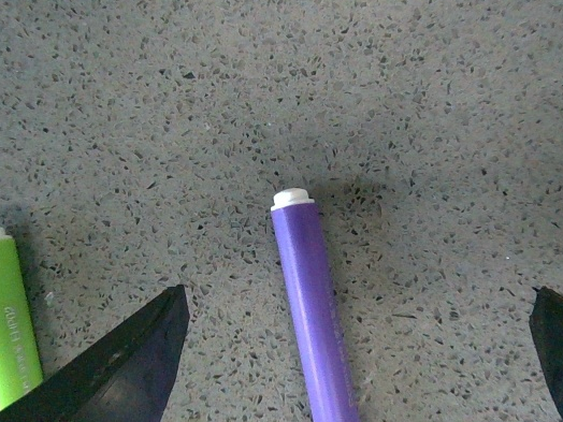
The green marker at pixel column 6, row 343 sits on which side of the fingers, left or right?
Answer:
I'd say left.
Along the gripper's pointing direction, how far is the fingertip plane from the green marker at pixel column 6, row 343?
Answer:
It's 24 millimetres.
